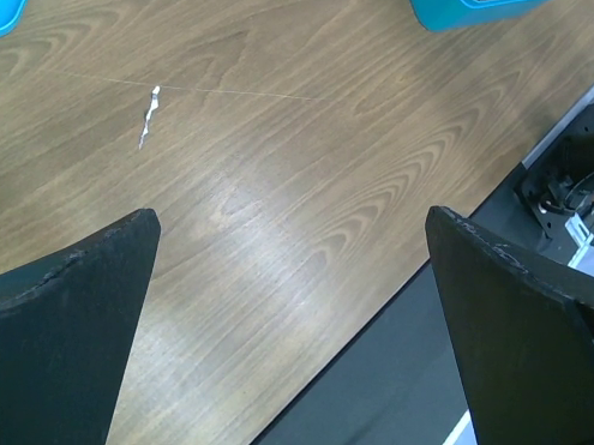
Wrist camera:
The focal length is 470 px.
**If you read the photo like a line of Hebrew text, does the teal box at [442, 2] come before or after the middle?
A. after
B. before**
B

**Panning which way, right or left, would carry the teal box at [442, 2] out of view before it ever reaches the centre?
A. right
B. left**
B

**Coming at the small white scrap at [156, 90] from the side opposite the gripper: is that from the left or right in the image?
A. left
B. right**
A

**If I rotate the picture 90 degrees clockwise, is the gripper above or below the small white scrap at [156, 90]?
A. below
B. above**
A

